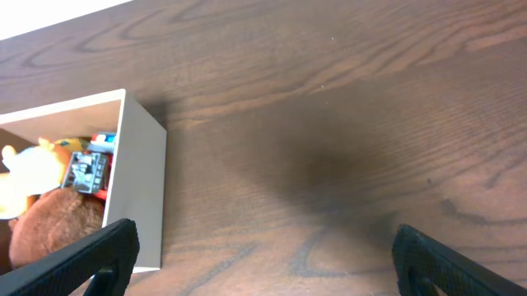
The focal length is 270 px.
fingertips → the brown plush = 0.26 meters
